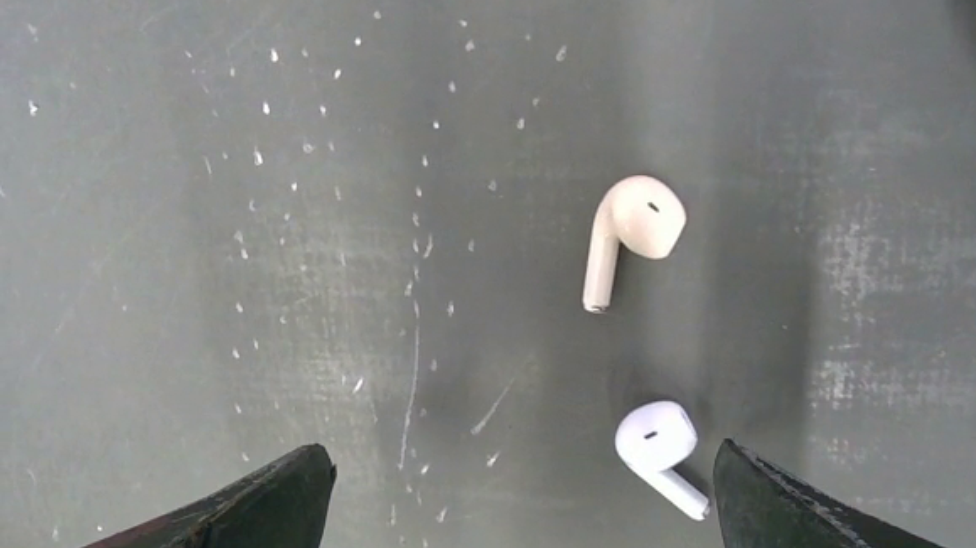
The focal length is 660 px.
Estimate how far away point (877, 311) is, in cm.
14.3
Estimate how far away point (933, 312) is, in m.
0.141
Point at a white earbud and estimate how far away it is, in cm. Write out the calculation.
Location: (643, 213)
Edges: (585, 275), (670, 191)
Size in the image = √((670 − 585)² + (275 − 191)²) = 120 px
Real size ≈ 2.6 cm
Distance = focal length × real size / size in the image = 660 × 2.6 / 120 = 14.3 cm
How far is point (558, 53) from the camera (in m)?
0.141
